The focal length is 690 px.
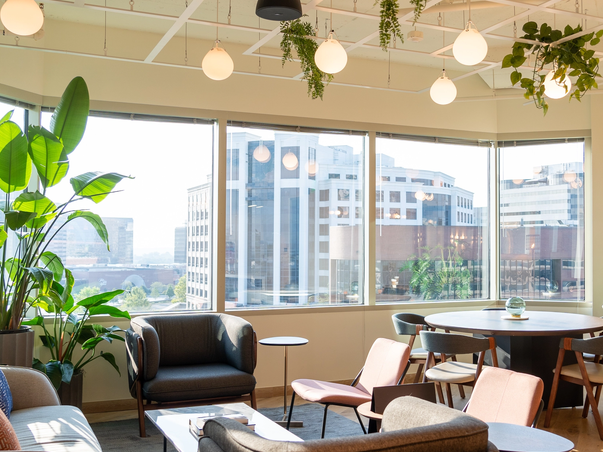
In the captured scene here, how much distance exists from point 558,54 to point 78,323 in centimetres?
448

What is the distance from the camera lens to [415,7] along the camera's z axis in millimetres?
4989

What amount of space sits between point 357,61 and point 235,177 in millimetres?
1942

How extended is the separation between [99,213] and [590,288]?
212 inches

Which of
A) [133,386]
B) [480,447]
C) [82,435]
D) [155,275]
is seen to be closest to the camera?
[480,447]

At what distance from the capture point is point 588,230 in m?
7.76

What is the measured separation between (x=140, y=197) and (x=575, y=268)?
4978 millimetres

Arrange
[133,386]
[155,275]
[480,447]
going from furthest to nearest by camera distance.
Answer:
[155,275] → [133,386] → [480,447]

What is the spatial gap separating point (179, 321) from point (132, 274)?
863mm

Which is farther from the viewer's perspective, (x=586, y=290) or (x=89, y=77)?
(x=586, y=290)

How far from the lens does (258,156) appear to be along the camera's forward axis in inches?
289

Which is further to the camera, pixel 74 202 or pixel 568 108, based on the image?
pixel 568 108

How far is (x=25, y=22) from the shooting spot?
3770 mm

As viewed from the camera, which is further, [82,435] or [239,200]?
[239,200]

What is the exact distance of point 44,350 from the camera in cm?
627

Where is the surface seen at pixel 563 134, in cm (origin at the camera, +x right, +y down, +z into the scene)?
(310, -109, 785)

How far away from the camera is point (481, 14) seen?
21.3 ft

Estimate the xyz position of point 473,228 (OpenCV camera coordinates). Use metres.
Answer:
(2.11, 0.03, 8.24)

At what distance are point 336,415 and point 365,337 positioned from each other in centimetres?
153

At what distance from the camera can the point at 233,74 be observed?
23.2 feet

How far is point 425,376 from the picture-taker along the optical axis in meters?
5.53

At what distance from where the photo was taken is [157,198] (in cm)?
696

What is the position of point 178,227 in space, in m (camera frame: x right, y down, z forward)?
(-1.22, 0.02, 7.04)
